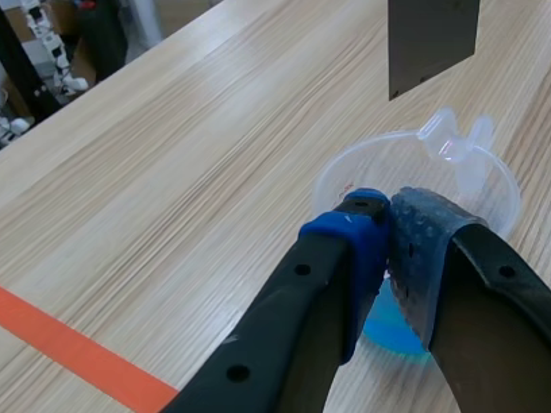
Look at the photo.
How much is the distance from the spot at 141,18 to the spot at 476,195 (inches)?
92.1 in

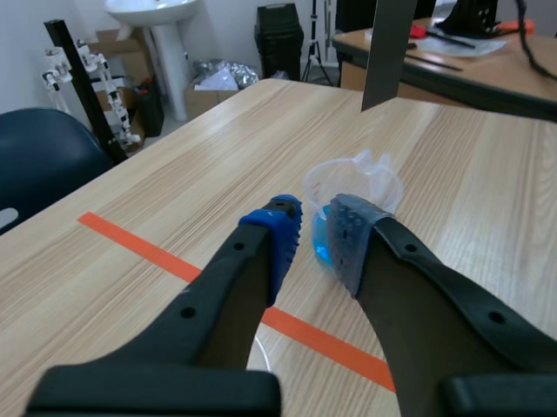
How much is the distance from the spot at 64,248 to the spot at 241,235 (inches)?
15.3 in

